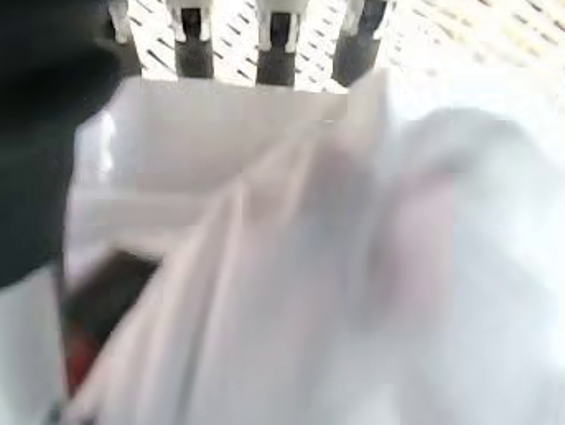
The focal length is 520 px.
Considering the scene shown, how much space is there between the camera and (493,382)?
15.2 cm

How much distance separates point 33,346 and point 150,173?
0.088 m

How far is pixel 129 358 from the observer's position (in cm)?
12.7

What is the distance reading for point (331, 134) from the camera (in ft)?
0.511

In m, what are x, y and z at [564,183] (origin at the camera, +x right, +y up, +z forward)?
(0.089, 0.009, 0.179)

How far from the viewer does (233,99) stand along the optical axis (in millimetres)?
153

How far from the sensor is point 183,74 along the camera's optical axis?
155 millimetres

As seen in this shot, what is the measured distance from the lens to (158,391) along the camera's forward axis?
0.127 metres

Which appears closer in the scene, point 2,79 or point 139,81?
point 2,79

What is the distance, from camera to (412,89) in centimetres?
16.4

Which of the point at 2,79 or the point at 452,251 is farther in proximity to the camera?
the point at 452,251

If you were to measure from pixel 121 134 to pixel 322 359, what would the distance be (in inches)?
3.39

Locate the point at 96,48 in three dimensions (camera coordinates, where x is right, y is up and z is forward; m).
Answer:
(-0.022, 0.019, 0.059)

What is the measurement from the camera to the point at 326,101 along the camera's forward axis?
0.526 ft

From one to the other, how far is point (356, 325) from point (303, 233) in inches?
1.15

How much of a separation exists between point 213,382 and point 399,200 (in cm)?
7.5

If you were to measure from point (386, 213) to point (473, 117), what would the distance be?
0.042 meters

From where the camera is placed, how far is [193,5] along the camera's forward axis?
0.445ft

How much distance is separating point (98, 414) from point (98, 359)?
0.013 m

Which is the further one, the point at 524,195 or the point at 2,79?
the point at 524,195

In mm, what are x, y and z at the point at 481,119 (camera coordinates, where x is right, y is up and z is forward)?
(60, 28, 169)
